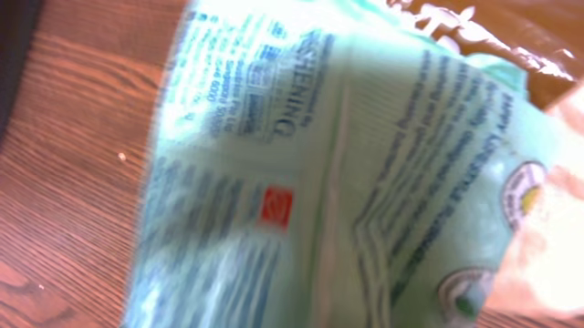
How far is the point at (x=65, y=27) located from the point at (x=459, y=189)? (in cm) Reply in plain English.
The vector from the point at (x=65, y=27) to the point at (x=459, y=189) has a length of 27.3 centimeters.

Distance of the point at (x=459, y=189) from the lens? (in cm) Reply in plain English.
In camera coordinates, the point at (x=459, y=189) has a depth of 13.5 centimeters.

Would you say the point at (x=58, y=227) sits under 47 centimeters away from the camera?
Yep.

